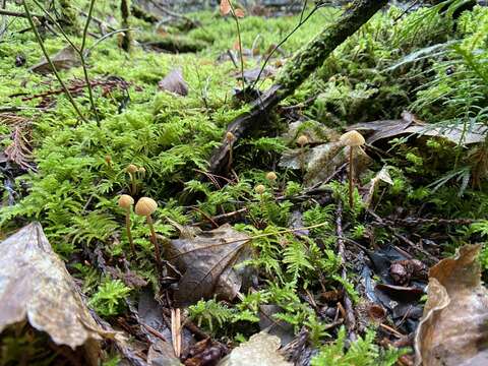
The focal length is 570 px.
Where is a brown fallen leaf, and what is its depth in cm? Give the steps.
Position in the image: (208, 264)
Edges: (176, 301), (237, 231)
Size in the image = √((237 - 176)² + (301 - 231)²) = 93 px
Real size ≈ 4.3 cm
Depth = focal length × real size / size in the image = 570 × 4.3 / 93 = 26.4 cm
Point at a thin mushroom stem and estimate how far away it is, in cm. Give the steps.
Position in the image: (351, 177)
Edges: (351, 146), (351, 208)
Size in the image = 208 - 146 = 62 px
Real size ≈ 3.3 cm
Depth = focal length × real size / size in the image = 570 × 3.3 / 62 = 30.3 cm
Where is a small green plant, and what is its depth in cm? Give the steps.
Position in the image: (109, 297)
Edges: (97, 312), (122, 283)
Size in the image = √((122 - 97)² + (312 - 283)²) = 38 px
Real size ≈ 1.7 cm
Depth = focal length × real size / size in the image = 570 × 1.7 / 38 = 25.5 cm
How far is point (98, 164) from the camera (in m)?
0.32
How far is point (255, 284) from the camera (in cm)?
26.8
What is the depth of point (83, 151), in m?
0.34
